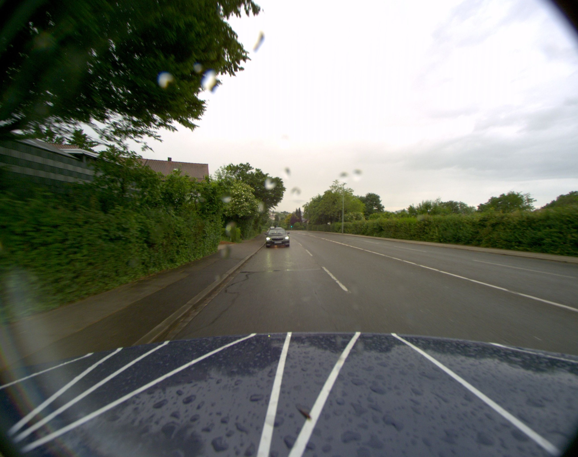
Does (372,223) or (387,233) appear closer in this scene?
(387,233)

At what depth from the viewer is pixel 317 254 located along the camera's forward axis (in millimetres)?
10987

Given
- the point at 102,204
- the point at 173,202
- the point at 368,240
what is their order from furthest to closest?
the point at 368,240, the point at 173,202, the point at 102,204

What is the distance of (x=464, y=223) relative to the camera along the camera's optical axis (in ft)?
51.4

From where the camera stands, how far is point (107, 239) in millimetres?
4411

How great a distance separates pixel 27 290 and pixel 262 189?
23.0 meters

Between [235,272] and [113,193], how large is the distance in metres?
4.60

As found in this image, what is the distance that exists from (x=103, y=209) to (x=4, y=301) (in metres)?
4.09

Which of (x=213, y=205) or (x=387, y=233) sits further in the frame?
(x=387, y=233)

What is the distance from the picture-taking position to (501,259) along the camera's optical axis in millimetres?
8988

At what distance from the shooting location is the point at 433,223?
18800mm

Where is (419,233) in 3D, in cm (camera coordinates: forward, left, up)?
(2015, -1280, -27)

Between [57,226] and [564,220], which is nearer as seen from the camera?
[57,226]

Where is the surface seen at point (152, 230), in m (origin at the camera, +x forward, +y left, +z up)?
(6.16, 4.18, 0.00)

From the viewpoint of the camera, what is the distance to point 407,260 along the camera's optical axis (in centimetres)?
836

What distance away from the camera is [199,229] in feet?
29.8

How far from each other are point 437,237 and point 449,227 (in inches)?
51.8

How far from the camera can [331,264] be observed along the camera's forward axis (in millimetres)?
8013

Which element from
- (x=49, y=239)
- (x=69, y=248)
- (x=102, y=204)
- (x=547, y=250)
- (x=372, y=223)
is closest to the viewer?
(x=49, y=239)

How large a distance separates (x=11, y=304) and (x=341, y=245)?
14342 millimetres

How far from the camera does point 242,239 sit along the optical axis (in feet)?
63.1

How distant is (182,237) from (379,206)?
73.8 metres

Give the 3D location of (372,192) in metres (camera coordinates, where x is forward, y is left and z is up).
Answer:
(73.20, -29.52, 13.85)
